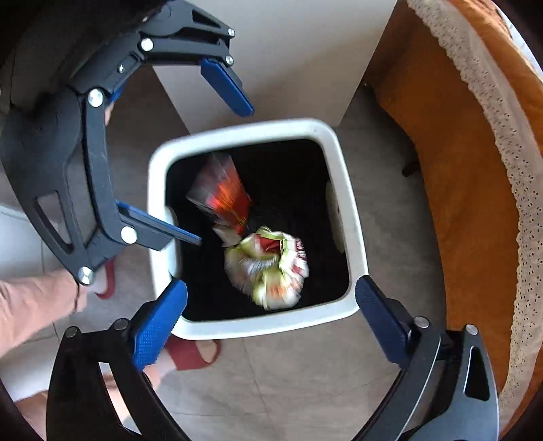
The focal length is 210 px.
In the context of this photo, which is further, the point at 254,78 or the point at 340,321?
the point at 340,321

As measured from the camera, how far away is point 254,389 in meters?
0.407

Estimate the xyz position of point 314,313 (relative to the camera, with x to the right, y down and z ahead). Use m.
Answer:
(0.040, 0.083, 0.174)

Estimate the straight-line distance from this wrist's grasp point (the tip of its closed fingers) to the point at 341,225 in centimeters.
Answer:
10.1

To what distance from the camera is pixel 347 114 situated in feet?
1.794

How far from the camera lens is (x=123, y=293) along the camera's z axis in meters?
0.440

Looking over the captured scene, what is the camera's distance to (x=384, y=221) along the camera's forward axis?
491mm

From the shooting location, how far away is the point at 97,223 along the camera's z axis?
68mm

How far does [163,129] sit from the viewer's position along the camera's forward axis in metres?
0.524

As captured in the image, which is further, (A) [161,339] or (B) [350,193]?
(B) [350,193]

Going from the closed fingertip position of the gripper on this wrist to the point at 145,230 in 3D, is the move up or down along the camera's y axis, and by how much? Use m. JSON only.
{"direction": "up", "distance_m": 0.033}

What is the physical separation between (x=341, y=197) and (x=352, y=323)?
1.292ft

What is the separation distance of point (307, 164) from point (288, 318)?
196 mm

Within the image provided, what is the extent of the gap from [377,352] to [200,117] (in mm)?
686

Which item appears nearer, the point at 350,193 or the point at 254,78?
the point at 350,193

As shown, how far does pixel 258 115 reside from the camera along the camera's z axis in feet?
1.184

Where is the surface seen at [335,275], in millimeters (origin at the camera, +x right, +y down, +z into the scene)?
(75, 62, 229)

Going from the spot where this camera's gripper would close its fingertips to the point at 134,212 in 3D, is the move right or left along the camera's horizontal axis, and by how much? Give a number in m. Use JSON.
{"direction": "left", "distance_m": 0.063}

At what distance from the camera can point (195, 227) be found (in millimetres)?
301

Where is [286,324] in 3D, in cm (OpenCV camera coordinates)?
(1.4, 9.2, 17.1)

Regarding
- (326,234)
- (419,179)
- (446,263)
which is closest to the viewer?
(326,234)

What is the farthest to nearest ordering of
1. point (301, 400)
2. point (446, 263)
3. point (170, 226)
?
point (301, 400) → point (446, 263) → point (170, 226)

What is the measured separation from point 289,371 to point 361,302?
0.456 metres

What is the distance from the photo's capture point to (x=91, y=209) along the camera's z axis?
0.064 metres

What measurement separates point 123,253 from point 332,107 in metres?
0.622

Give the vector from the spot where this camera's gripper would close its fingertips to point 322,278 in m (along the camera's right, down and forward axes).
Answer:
(0.070, 0.040, 0.145)

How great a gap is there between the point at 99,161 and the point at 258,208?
380 mm
